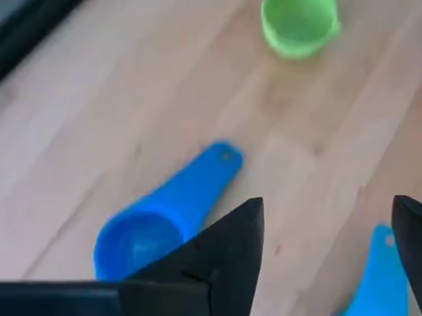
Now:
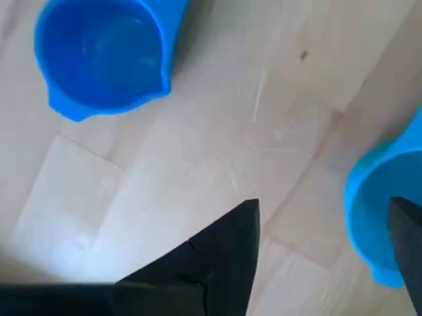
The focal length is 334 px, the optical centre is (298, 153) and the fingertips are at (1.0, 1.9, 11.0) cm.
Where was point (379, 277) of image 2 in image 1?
out of view
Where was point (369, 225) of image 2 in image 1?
out of view
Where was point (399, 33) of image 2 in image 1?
[340, 234]
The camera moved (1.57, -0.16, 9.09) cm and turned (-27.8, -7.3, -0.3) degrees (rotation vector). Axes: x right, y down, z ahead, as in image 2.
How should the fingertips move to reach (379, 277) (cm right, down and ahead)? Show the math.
Match in image 1: out of view, so can't triangulate
Estimated depth: about 18.3 cm
Right of the camera = (x - centre x) * depth / focal length = (379 - 298) * 18.3 / 334 = 4.4 cm
Down from the camera = (y - centre y) * depth / focal length = (277 - 153) * 18.3 / 334 = 6.8 cm
Offset = (right, down, depth) - fingertips = (4.4, 6.8, 18.3) - (1.0, 1.9, 11.0) = (3.4, 4.9, 7.3) cm
Between the fingers? no
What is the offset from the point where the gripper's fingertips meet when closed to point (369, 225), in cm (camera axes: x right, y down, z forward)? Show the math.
Match in image 1: out of view, so can't triangulate
Estimated depth: about 17.3 cm
Right of the camera = (x - centre x) * depth / focal length = (369 - 298) * 17.3 / 334 = 3.7 cm
Down from the camera = (y - centre y) * depth / focal length = (225 - 153) * 17.3 / 334 = 3.7 cm
Offset = (right, down, depth) - fingertips = (3.7, 3.7, 17.3) - (1.0, 1.9, 11.0) = (2.7, 1.8, 6.3) cm
Between the fingers? no
